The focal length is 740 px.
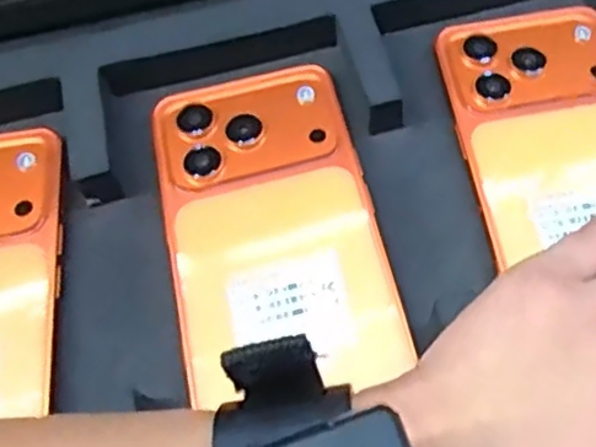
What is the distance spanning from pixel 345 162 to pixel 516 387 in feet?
0.401

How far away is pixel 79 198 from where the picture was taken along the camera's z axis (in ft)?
0.974

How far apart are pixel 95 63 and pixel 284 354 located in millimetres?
177

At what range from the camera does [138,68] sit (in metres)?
0.312

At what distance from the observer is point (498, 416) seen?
0.624 feet

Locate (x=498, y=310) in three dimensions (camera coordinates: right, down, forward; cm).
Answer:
(5.7, 2.4, 21.0)

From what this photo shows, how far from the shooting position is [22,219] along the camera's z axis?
0.959ft

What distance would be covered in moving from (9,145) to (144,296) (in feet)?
0.276

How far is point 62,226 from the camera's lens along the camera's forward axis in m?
0.295

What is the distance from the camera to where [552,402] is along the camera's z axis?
19.1 cm

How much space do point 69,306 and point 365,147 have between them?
0.125m

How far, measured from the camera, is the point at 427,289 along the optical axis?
0.269 metres

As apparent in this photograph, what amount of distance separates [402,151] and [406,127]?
12mm

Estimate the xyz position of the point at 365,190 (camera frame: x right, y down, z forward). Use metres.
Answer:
(0.027, -0.013, 0.287)

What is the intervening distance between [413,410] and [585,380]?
0.148 ft

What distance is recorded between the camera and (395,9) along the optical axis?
30.6 centimetres

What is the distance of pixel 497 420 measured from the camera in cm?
19.0

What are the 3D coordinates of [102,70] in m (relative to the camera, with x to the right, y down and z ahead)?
(-0.079, -0.063, 0.305)
